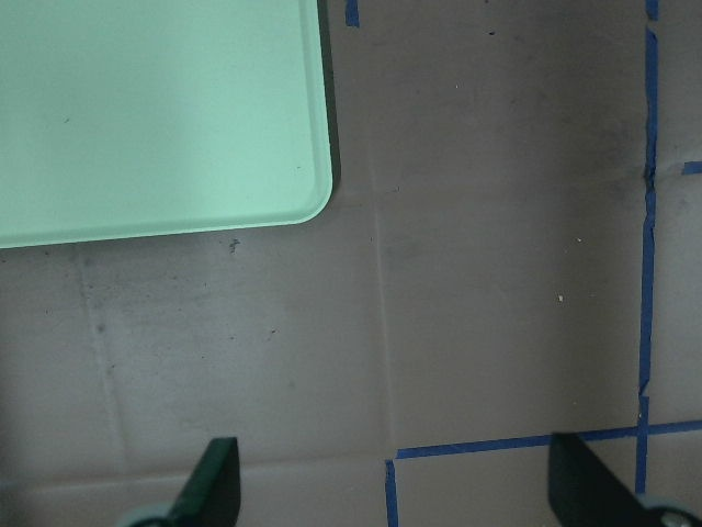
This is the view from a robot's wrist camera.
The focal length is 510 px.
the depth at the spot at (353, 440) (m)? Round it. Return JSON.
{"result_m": 0.47}

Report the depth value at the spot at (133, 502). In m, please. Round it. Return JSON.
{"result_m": 0.48}

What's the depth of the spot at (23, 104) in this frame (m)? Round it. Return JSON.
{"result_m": 0.40}

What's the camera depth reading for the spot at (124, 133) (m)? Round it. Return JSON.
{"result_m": 0.41}

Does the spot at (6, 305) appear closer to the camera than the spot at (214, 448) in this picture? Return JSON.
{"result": false}

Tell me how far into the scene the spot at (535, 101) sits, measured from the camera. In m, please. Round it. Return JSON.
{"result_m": 0.41}

